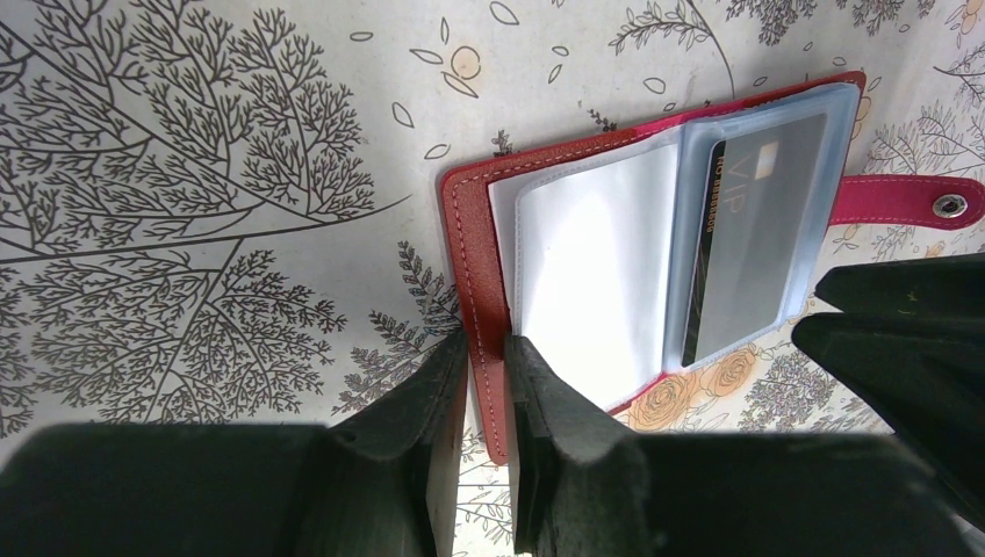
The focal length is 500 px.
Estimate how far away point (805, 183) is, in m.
0.18
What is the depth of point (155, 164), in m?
0.10
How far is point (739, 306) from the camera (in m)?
0.19
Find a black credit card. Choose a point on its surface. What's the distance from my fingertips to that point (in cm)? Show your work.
Where the fingertips would meet: pixel (487, 346), depth ≈ 14.9 cm
Black credit card: pixel (761, 163), depth ≈ 15.8 cm
Ahead = object depth - fingertip depth = 15.8 - 14.9 = 0.9 cm
Right of the fingertips ≈ 8.7 cm
Down from the fingertips ≈ -5.7 cm
Straight-line distance = sqrt(ahead^2 + right^2 + down^2) = sqrt(0.9^2 + 8.7^2 + (-5.7)^2) = 10.4 cm
